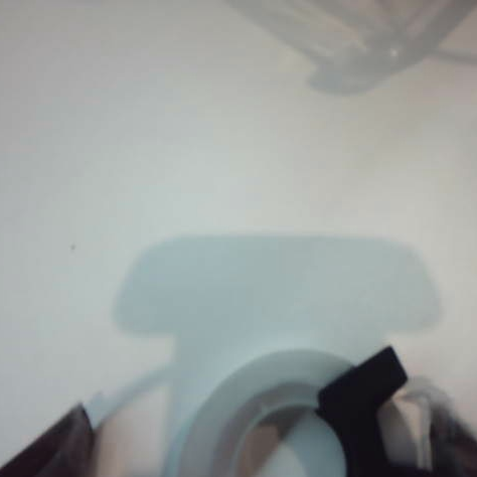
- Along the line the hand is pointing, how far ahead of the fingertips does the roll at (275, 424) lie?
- 0.008 m
